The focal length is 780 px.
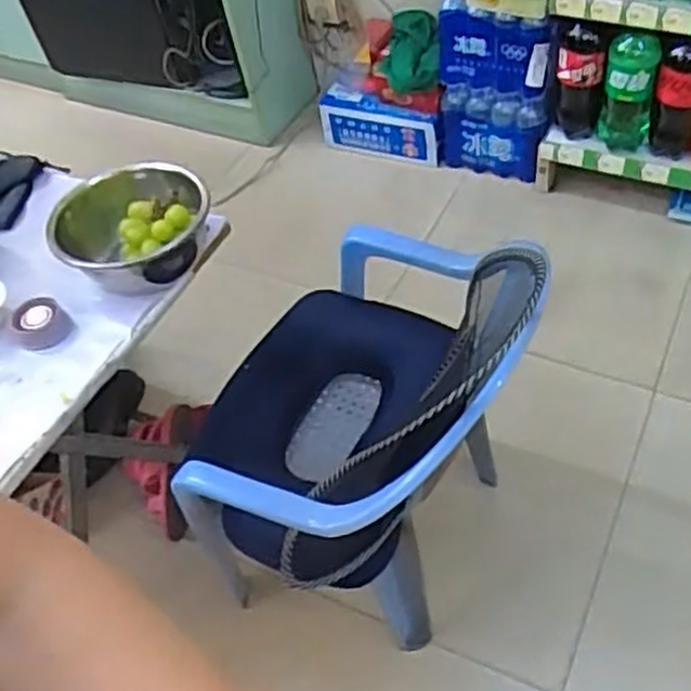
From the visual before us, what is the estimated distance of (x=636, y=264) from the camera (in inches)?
68.78

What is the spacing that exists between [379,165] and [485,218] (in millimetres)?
315

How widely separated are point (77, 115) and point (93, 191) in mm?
1432

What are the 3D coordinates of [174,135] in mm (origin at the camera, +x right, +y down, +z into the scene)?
(-465, -583, 2203)

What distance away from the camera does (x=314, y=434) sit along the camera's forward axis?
3.859ft

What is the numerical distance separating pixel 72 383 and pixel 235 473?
221mm

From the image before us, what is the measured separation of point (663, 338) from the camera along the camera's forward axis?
5.423 feet

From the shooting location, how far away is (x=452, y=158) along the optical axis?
192.1 centimetres

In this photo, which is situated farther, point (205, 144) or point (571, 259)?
point (205, 144)

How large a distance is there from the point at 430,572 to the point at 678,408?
1.857ft

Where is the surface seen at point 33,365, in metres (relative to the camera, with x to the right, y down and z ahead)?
(-0.366, 0.022, 0.981)

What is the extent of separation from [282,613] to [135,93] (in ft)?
4.79

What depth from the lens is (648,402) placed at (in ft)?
4.74

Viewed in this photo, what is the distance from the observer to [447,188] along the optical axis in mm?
1926

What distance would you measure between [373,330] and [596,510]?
0.50 meters

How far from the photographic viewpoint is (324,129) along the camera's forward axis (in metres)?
1.99

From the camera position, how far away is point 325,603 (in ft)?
4.34

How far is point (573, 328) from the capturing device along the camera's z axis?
1730mm

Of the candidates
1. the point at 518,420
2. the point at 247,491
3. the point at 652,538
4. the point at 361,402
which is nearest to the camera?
the point at 247,491

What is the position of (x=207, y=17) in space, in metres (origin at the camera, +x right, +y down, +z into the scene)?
(-0.329, -0.795, 1.900)

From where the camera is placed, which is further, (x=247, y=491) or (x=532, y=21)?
(x=532, y=21)

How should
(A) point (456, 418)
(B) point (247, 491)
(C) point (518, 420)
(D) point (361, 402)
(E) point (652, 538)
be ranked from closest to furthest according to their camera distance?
1. (A) point (456, 418)
2. (B) point (247, 491)
3. (D) point (361, 402)
4. (E) point (652, 538)
5. (C) point (518, 420)

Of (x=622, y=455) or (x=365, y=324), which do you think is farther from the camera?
(x=622, y=455)
